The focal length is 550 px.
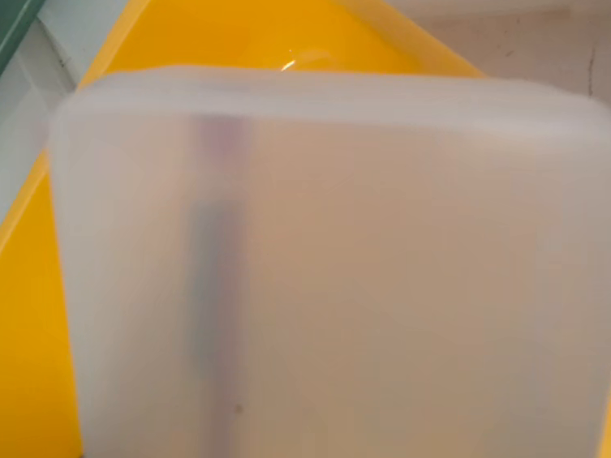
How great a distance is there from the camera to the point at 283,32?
0.199 metres

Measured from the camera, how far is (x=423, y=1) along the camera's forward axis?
181 mm

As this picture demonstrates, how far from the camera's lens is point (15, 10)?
10.37 inches

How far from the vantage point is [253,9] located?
0.187 meters

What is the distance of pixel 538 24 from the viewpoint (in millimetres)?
186

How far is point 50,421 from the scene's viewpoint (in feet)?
0.888

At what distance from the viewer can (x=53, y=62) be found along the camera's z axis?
0.289m
